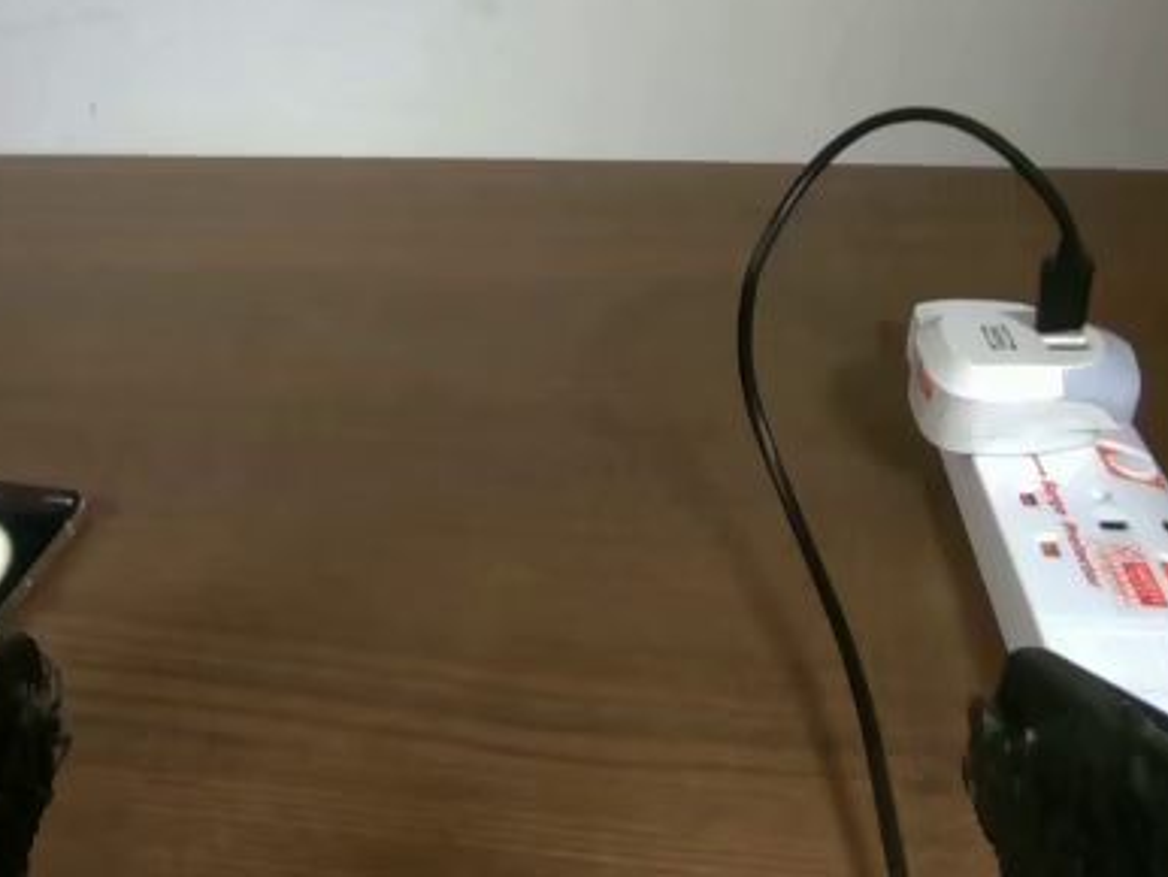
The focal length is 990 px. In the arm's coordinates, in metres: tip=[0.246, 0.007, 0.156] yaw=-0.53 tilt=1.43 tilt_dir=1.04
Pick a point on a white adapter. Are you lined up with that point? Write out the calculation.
White adapter: at (1112, 588)
Where the gripper would land if it went straight down: below the picture
Offset right in the picture ≈ 0.165 m
Offset up in the picture ≈ 0.141 m
Picture right, in the arm's axes = (cos(yaw), sin(yaw)) = (cos(-0.53), sin(-0.53)) = (0.863, -0.506)
Picture up, in the arm's axes = (-sin(yaw), cos(yaw)) = (0.506, 0.863)
Move = offset right · picture right + offset up · picture up = 0.165 · (0.863, -0.506) + 0.141 · (0.506, 0.863) = (0.214, 0.038) m
Target = tip + move = (0.246, 0.007) + (0.214, 0.038) = (0.460, 0.045) m
Distance to move = √(0.214² + 0.038²) = 0.217 m
Lined up (within 0.02 m)? 0.217 ≥ 0.02, so no
